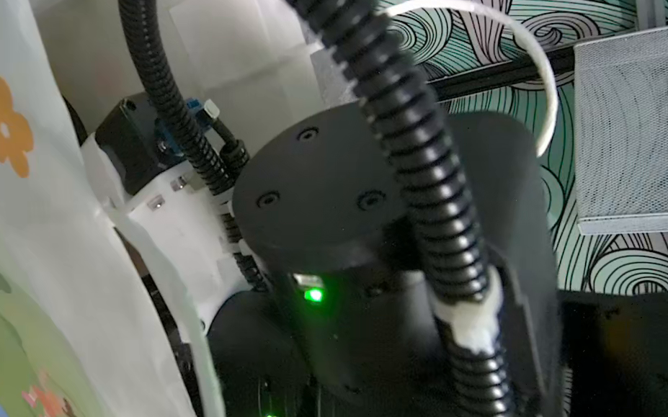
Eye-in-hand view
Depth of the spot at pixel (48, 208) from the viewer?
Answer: about 12.2 cm
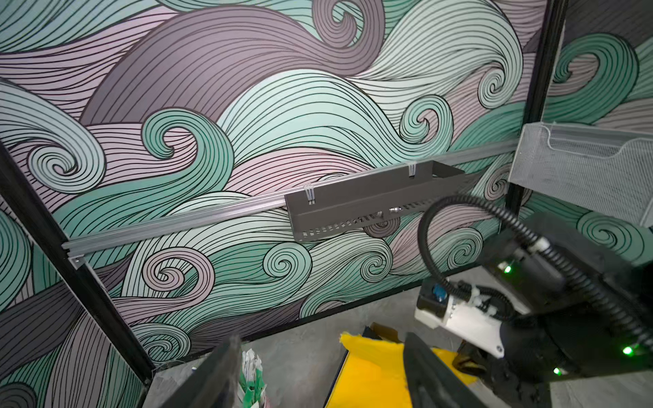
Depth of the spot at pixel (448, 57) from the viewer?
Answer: about 55.3 cm
